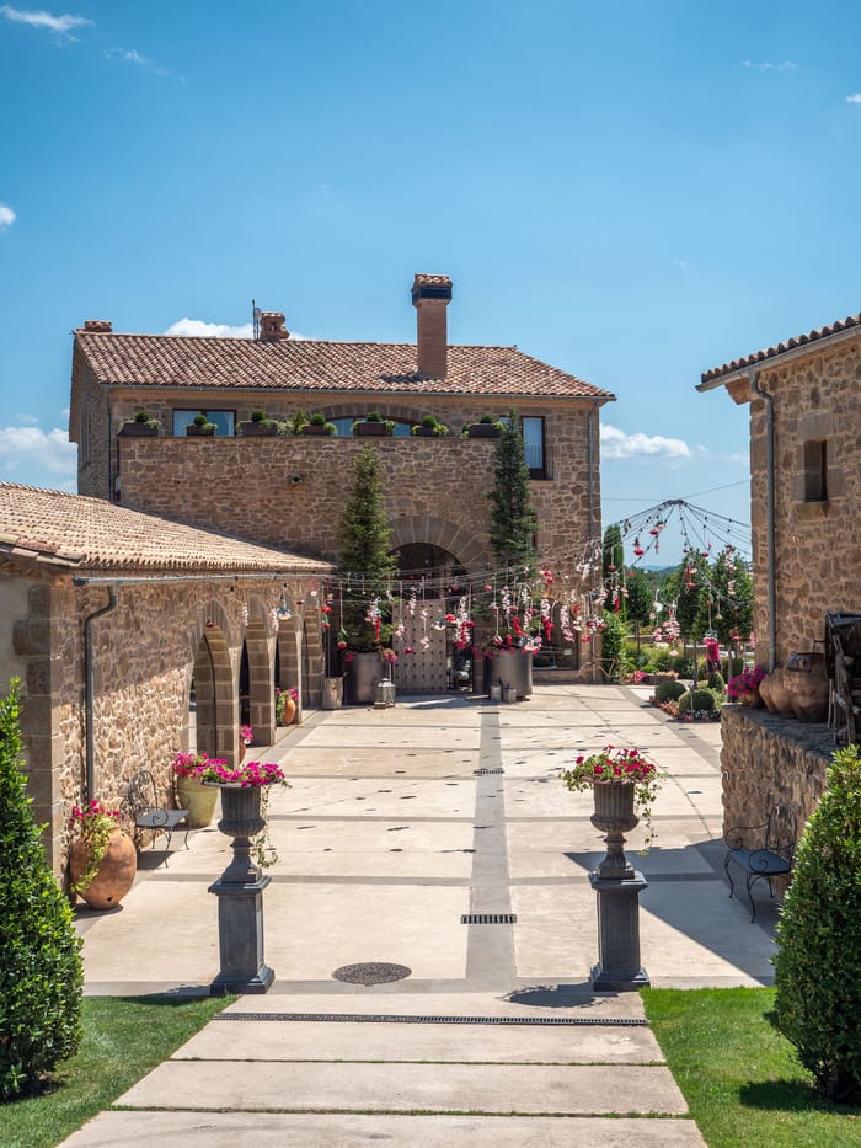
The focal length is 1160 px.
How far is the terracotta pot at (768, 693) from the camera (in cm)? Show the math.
Edge pixels: (768, 673), (771, 713)
True size ≈ 38.9 cm
Apparent size = √((771 - 768)² + (713 - 673)²) = 40 px
Distance = focal length × true size / apparent size = 1160 × 38.9 / 40 = 1128.1 cm
